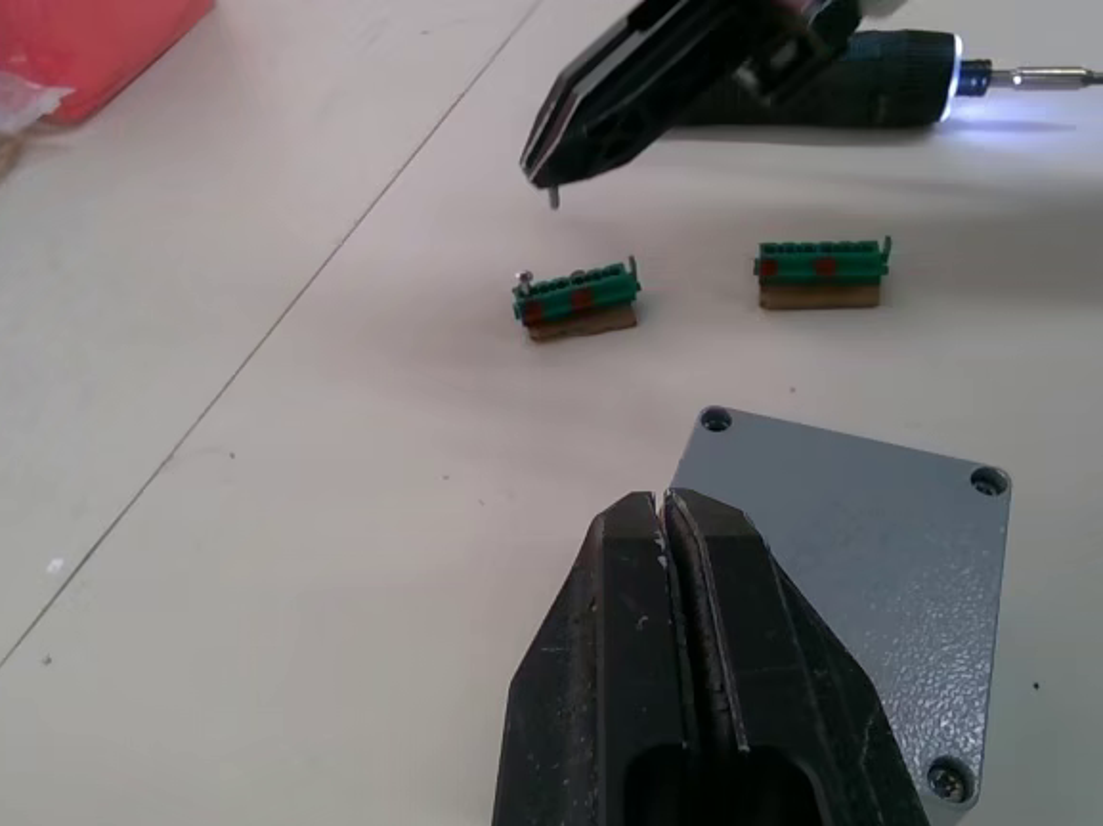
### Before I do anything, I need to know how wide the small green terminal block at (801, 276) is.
0.023m

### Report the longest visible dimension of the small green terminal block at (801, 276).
0.046m

